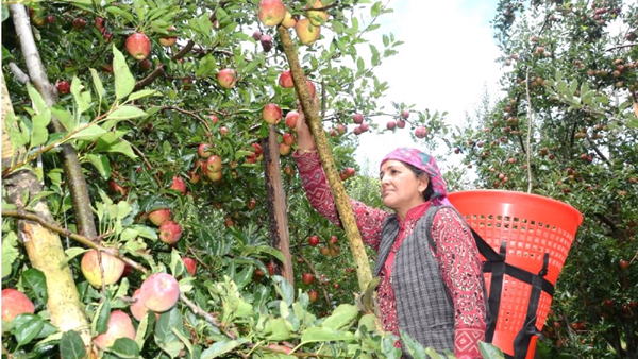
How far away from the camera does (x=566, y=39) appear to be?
6191 mm

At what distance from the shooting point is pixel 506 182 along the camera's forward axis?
5.46 metres

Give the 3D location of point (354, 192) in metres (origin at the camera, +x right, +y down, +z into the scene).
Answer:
(0.68, 0.25, 10.19)

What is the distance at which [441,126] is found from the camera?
3.52 m

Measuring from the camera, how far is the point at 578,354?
467cm

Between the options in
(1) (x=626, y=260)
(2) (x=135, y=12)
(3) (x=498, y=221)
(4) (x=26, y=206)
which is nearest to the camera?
(4) (x=26, y=206)

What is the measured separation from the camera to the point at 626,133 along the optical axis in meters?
5.70

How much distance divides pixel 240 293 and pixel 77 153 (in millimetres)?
464

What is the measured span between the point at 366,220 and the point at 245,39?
1090 mm

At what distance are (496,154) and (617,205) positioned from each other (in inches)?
50.5

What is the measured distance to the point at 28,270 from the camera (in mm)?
763

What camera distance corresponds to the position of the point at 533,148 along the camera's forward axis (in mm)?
6180

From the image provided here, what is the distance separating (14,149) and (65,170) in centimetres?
21

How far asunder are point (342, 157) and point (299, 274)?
1.32 meters

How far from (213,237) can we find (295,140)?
1.02m

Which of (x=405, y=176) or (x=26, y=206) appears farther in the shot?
(x=405, y=176)

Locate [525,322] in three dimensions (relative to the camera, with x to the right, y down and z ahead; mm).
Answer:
(830, 574, 2152)

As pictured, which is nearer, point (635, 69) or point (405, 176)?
point (405, 176)

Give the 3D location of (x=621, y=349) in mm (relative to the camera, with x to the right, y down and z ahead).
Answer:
(3048, 1720, 5406)

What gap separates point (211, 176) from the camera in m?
2.25

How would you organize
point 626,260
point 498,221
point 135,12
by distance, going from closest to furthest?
point 135,12, point 498,221, point 626,260

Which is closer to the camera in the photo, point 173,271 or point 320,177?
point 173,271

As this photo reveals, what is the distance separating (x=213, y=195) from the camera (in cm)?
312
